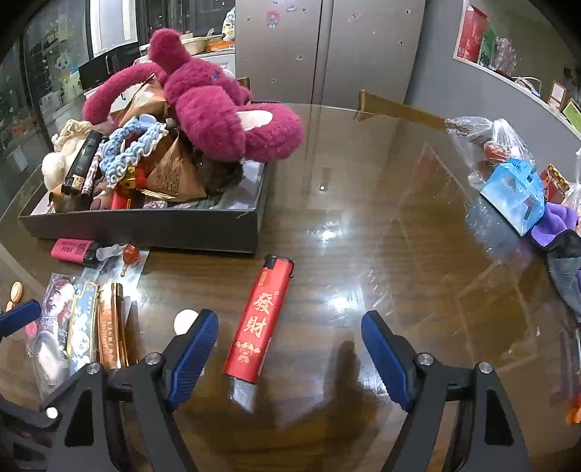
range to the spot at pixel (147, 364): 6 cm
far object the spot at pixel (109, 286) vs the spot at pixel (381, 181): The spot at pixel (381, 181)
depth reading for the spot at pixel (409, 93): 97 cm
